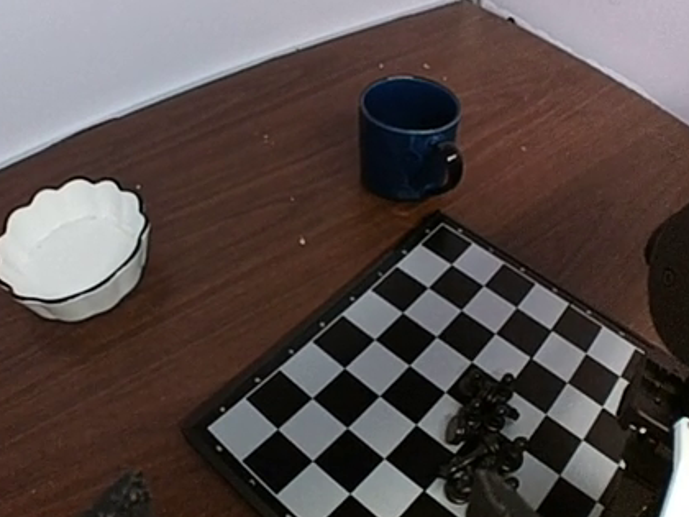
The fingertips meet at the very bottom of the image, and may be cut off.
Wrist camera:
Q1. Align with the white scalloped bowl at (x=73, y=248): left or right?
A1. Left

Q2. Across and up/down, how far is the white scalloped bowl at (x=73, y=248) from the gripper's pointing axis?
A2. 8.2 inches to the left, 5.0 inches down

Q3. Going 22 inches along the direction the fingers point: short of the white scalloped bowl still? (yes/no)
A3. No

